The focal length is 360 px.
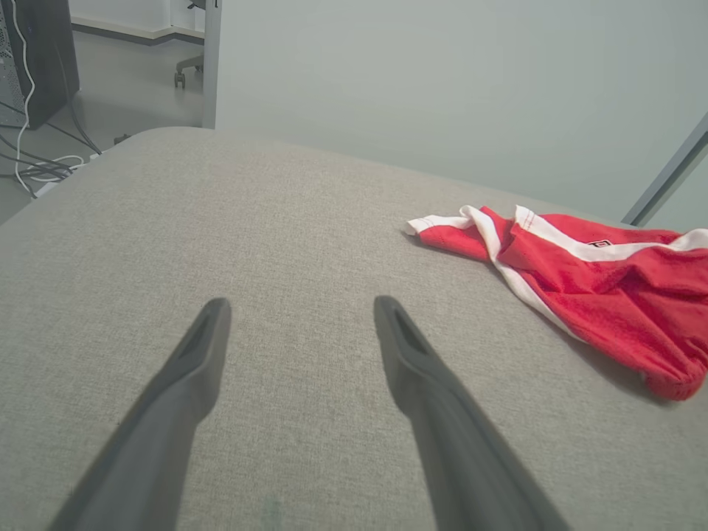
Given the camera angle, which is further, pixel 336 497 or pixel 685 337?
pixel 685 337

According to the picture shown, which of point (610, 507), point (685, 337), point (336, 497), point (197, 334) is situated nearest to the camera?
point (197, 334)

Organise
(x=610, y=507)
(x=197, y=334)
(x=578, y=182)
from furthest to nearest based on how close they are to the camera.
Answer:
1. (x=578, y=182)
2. (x=610, y=507)
3. (x=197, y=334)

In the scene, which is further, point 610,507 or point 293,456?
point 610,507

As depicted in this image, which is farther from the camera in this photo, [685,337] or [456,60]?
[456,60]

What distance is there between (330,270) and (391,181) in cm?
20.4

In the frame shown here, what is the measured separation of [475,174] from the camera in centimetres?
83.6

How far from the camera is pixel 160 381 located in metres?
0.07

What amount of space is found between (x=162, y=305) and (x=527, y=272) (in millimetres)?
287

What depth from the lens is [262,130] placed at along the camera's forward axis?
0.77 meters

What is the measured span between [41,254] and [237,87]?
0.59 m

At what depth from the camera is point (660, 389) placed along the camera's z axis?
0.28 m

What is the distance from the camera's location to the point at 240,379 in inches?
8.03

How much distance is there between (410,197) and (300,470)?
31.1 centimetres

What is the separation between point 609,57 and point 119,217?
84.8cm

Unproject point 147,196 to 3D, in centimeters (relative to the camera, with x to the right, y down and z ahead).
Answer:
(-18.8, -6.3, 31.3)

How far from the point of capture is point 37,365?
18.1cm

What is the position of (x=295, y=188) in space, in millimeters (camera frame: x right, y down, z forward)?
(-61, -80, 377)

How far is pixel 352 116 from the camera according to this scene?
750 millimetres

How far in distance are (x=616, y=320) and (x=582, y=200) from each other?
2.279ft

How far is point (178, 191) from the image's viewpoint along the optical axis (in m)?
0.33

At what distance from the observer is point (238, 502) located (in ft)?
0.56

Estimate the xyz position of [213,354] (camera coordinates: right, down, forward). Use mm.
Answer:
(-33, 21, 84)
